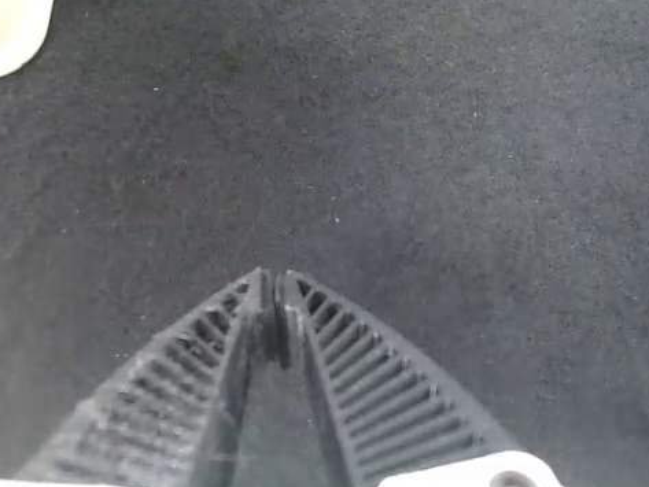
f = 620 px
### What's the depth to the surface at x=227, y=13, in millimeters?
187

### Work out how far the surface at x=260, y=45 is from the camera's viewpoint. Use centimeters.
18.4

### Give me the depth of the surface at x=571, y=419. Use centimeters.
16.0

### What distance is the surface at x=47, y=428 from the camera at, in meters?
0.162

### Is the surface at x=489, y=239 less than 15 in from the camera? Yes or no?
Yes.

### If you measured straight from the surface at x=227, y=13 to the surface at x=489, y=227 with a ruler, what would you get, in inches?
4.0

